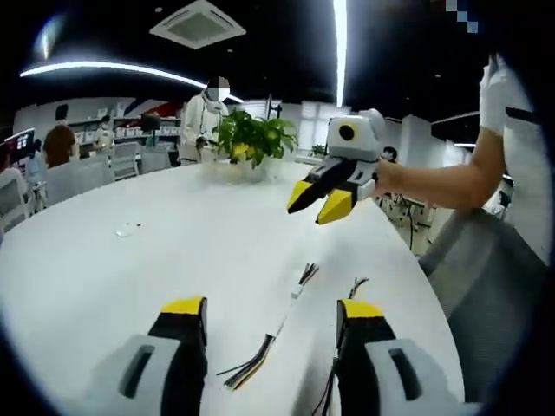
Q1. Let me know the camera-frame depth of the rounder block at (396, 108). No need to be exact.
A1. This photo doesn't show any rounder block.

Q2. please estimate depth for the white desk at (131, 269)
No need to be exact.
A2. 199 millimetres

